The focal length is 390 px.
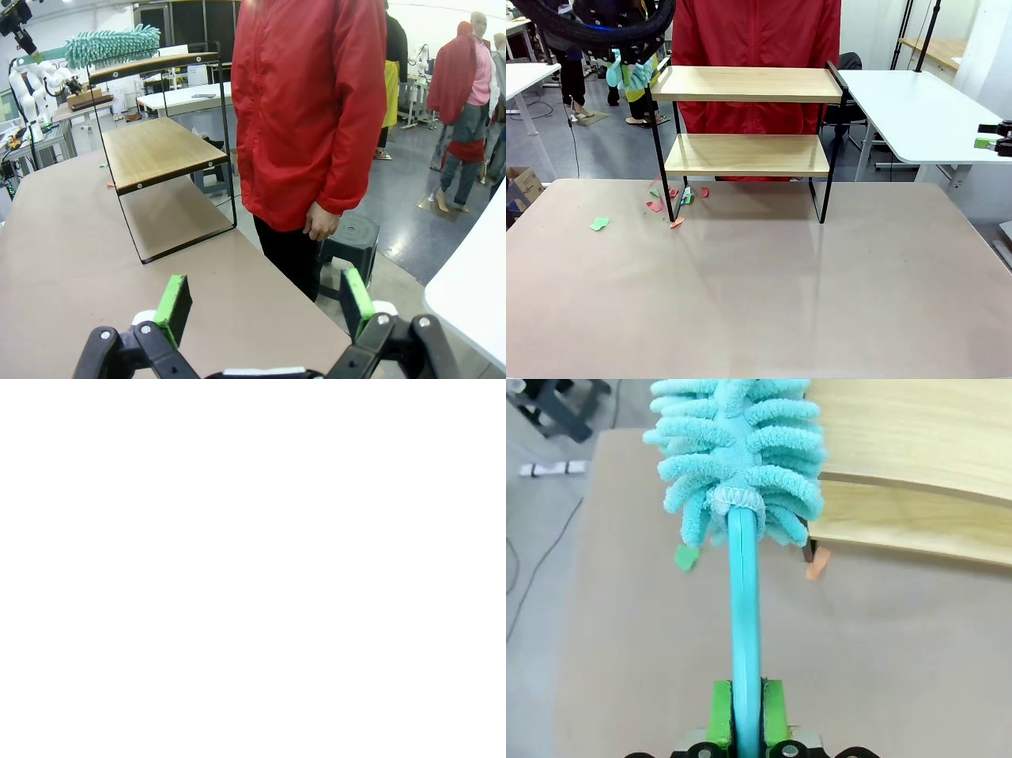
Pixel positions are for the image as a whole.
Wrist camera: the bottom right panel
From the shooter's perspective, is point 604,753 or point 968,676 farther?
point 604,753

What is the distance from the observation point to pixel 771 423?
142 millimetres

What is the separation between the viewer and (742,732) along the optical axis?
123 millimetres

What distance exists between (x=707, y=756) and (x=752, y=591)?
5.3 centimetres

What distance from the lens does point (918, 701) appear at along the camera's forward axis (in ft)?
1.68

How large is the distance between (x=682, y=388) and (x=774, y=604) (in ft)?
1.46

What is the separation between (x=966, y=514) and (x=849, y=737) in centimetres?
34.4

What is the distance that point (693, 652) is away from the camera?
1.888 ft

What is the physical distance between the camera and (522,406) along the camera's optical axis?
5.065 ft

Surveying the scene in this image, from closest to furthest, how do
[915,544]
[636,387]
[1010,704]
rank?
[915,544] < [1010,704] < [636,387]

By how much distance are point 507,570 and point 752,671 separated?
6.523 ft

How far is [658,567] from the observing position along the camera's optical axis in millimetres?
604

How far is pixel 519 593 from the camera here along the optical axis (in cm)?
164.4

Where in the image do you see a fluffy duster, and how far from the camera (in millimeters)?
(735,422), 138 millimeters

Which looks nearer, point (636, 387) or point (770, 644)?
point (770, 644)

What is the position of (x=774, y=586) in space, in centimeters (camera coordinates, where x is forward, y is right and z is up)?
(57.1, 2.2, -2.7)

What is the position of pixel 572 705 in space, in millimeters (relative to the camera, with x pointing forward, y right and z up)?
(598, -319, -234)

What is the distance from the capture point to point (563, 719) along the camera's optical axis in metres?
0.60
